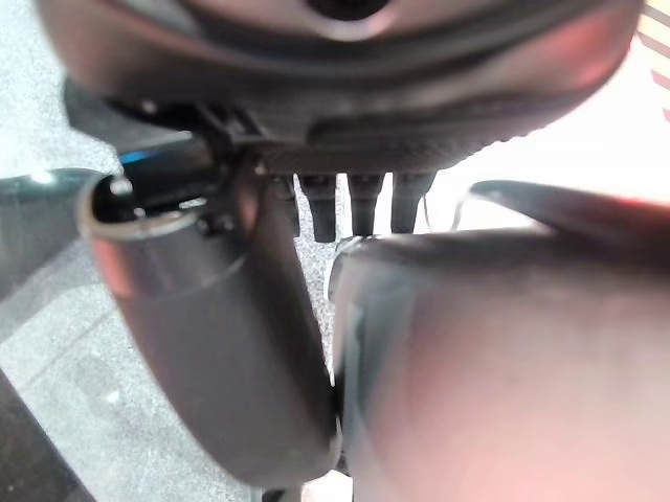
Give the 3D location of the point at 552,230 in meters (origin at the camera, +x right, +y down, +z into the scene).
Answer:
(0.055, -0.007, 0.078)

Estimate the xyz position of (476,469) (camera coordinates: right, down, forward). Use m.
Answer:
(0.032, 0.047, 0.069)

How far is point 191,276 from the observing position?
0.06m

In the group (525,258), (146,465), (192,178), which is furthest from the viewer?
(146,465)

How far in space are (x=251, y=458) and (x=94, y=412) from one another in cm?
59.5

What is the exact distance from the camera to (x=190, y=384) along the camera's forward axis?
74 millimetres

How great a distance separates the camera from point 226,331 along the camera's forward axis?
6.7 centimetres

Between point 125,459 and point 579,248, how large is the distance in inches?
26.71

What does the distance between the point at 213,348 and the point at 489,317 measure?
0.205 ft

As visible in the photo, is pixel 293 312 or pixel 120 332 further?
pixel 120 332

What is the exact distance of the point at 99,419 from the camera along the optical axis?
51.7 cm

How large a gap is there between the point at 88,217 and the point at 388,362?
0.07 meters

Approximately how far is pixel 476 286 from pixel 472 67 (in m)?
0.05

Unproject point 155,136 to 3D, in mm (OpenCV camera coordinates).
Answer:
(-29, -20, 53)

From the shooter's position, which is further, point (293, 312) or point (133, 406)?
point (133, 406)

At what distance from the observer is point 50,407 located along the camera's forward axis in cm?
52.2

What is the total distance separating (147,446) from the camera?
512 mm

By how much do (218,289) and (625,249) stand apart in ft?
0.26

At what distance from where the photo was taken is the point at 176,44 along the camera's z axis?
4.2 cm

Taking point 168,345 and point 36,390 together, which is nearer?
point 168,345

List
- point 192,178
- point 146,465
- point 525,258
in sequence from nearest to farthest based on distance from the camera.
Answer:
point 192,178 → point 525,258 → point 146,465

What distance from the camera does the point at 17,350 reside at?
52.8cm

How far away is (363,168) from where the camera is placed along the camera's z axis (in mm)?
74
